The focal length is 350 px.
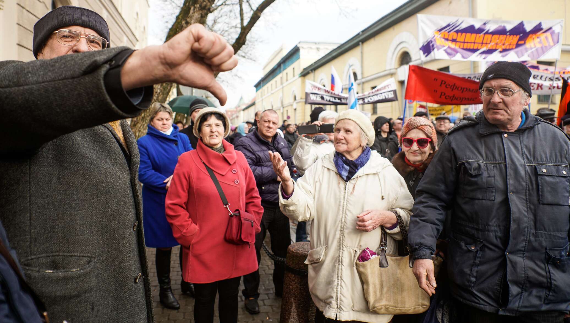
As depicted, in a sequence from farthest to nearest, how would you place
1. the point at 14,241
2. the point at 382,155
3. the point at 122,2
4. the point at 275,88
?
the point at 275,88 → the point at 122,2 → the point at 382,155 → the point at 14,241

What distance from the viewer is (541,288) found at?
2084 mm

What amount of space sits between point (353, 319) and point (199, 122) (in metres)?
2.18

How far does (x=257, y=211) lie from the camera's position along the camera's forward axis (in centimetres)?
343

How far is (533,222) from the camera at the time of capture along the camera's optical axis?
2.10 meters

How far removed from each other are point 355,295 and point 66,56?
7.41ft

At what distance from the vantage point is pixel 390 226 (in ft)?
8.34

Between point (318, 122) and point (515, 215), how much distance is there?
3.03 m

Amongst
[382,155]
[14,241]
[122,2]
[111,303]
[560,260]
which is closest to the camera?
[14,241]

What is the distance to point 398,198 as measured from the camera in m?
2.70

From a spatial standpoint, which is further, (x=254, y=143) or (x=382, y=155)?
(x=382, y=155)

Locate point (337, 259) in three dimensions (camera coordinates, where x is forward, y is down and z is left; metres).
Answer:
(2.57, 0.71, -0.38)

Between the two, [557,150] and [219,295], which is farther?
[219,295]

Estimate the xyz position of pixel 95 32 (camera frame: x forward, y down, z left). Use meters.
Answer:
(1.50, -0.55, 0.80)

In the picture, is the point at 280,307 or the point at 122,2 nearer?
the point at 280,307

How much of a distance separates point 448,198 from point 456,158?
0.28 meters

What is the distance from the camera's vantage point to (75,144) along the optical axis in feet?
3.88

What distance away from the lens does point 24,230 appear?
3.45 ft

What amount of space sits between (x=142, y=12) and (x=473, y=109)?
18206 mm

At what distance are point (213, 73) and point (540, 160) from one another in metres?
2.14

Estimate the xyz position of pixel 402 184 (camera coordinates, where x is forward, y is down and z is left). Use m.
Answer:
(2.76, 0.18, -0.92)

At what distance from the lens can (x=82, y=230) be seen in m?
1.17

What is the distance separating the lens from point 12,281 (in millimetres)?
827
